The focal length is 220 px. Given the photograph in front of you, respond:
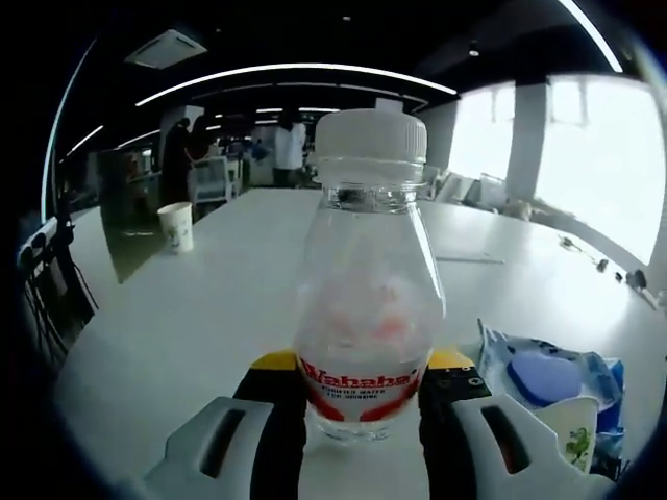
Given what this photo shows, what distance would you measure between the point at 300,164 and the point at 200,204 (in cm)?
131.2

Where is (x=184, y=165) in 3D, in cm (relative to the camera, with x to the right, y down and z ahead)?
(-214.8, -115.7, 199.8)

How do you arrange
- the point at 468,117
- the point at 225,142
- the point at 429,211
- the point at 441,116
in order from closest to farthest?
the point at 429,211, the point at 225,142, the point at 468,117, the point at 441,116

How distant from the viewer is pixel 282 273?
30.7 centimetres

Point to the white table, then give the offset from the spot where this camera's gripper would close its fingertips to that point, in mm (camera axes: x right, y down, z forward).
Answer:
(208, 322), offset (-158, 22, 72)

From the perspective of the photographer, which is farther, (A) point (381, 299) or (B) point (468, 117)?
(B) point (468, 117)

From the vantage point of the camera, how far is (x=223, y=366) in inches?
6.10

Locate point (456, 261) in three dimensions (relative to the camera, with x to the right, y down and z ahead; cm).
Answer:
(19.9, 1.0, 40.2)

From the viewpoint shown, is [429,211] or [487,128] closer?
[429,211]

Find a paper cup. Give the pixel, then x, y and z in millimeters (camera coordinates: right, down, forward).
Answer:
[175, 226], at (-314, -53, 290)

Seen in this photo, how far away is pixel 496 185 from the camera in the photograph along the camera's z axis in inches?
75.48

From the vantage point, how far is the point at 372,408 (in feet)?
0.248

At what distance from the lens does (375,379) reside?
6.9 cm

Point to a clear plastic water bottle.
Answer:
[365, 281]

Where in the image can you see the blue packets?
(547, 375)

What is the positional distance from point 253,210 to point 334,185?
59.2cm

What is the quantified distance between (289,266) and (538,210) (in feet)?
7.963

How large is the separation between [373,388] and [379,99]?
19.578 ft

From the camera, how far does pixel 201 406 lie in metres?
0.112

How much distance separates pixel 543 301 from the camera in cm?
29.2

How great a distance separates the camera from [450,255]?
429 millimetres
